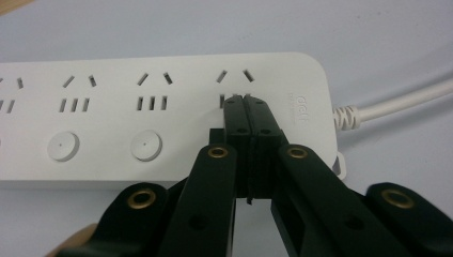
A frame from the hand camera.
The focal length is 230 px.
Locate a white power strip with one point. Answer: <161, 114>
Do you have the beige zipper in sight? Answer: no
